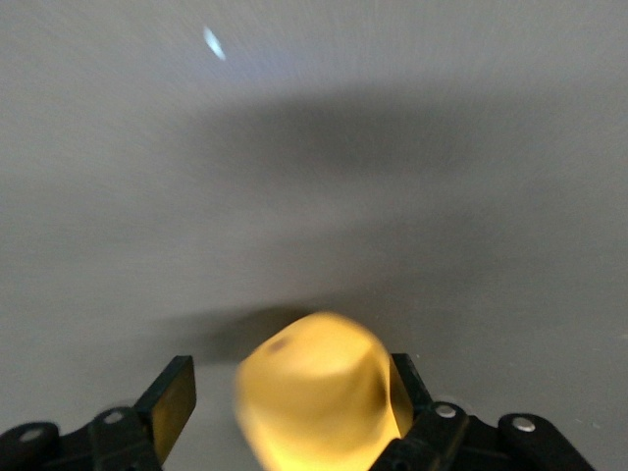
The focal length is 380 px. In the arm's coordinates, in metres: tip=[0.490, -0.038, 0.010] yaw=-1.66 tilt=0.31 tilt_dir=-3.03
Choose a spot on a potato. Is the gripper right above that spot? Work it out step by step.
Potato: pixel (314, 393)
Spot straight below the gripper: (293, 383)
Offset right in the image ~ 0.009 m
Offset up in the image ~ 0.011 m (measured in the arm's xy plane; from this camera angle, the point appears below the landing spot)
Image right, in the arm's axes = (cos(yaw), sin(yaw)) = (cos(-1.66), sin(-1.66)) = (-0.089, -0.996)
Image up, in the arm's axes = (-sin(yaw), cos(yaw)) = (0.996, -0.089)
Move = offset right * image right + offset up * image up = 0.009 * (-0.089, -0.996) + 0.011 * (0.996, -0.089) = (0.010, -0.010) m
Goal = tip + move = (0.490, -0.038) + (0.010, -0.010) = (0.500, -0.048) m
Distance to move = sqrt(0.010**2 + (-0.010)**2) = 0.014 m
Lined up (within 0.02 m)? 0.014 < 0.02, so yes
